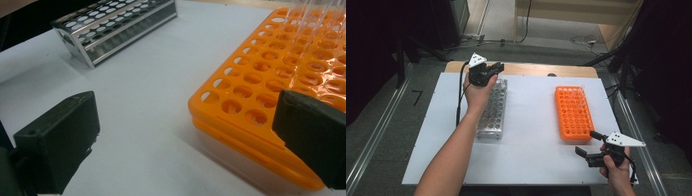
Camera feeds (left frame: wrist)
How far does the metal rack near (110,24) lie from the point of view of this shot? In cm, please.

33.6 centimeters

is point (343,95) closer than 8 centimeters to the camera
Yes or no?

No

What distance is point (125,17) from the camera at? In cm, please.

35.2 centimeters

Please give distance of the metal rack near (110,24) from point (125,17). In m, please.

0.038 meters

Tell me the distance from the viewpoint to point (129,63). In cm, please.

32.6 centimeters

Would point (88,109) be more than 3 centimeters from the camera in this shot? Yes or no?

Yes

